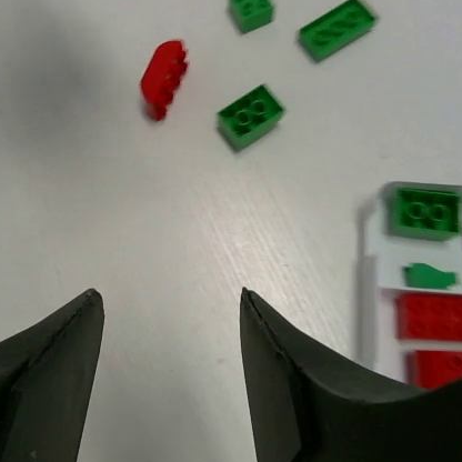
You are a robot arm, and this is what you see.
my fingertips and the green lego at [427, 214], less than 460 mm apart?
Yes.
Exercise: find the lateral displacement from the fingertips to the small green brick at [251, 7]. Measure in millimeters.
Right 59 mm.
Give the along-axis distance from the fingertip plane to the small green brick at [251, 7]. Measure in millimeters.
329 mm.
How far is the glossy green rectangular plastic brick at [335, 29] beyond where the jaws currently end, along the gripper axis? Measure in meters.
0.319 m.
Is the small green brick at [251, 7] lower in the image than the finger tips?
No.
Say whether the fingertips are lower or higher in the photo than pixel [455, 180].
Lower.
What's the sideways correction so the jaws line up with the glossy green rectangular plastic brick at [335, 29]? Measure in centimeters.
Right 13.6 cm.
